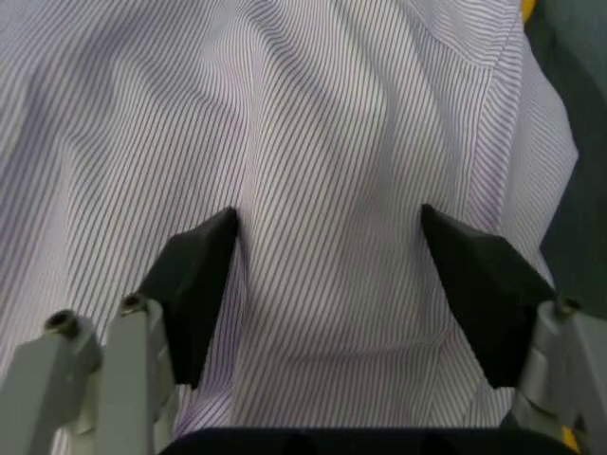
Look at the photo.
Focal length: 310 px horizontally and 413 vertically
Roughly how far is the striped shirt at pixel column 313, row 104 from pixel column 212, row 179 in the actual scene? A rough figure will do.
0.06 m
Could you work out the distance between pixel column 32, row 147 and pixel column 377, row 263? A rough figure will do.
0.17 m
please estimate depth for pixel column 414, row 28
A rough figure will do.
0.17 m
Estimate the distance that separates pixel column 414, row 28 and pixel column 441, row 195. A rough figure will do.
0.07 m
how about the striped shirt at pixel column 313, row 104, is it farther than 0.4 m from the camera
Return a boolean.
false
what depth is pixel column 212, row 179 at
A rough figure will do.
0.15 m
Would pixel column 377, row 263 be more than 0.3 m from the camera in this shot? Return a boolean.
false
